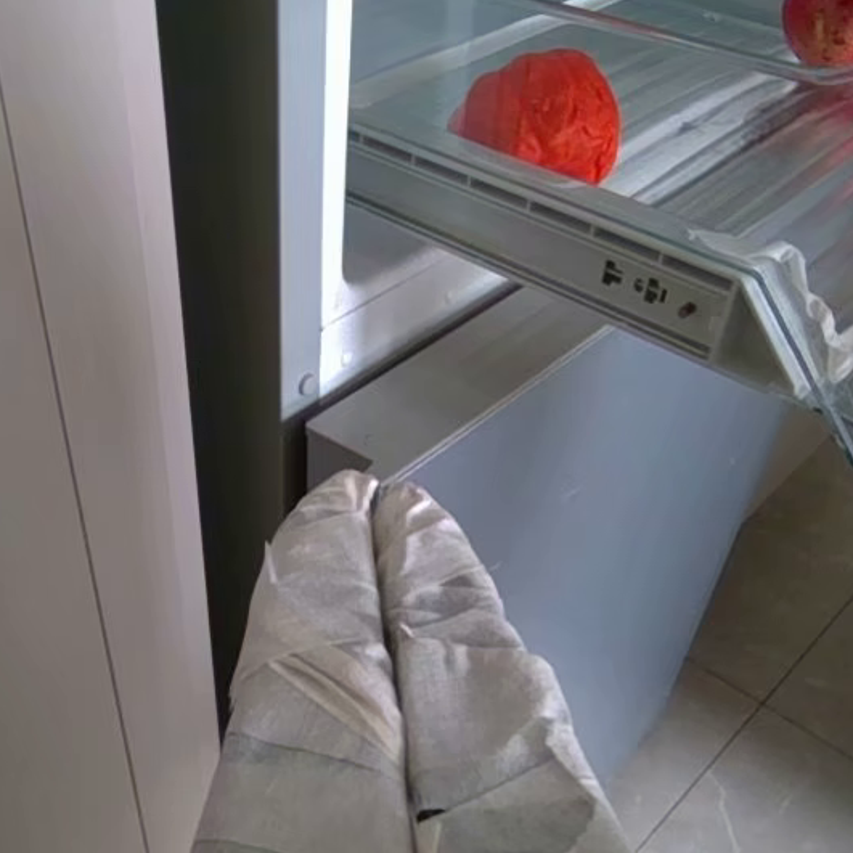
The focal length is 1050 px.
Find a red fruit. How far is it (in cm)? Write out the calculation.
Position in the image: (538, 113)
Edge pixels: (479, 79), (620, 131)
Size in pixels = sqrt((620 - 479)^2 + (131 - 79)^2) = 150 px
Real size: about 6.9 cm
Depth = focal length * real size / size in pixels = 1050 * 6.9 / 150 = 48.3 cm
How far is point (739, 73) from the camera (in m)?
0.660
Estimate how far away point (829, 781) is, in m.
1.269
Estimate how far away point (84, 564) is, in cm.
46.1
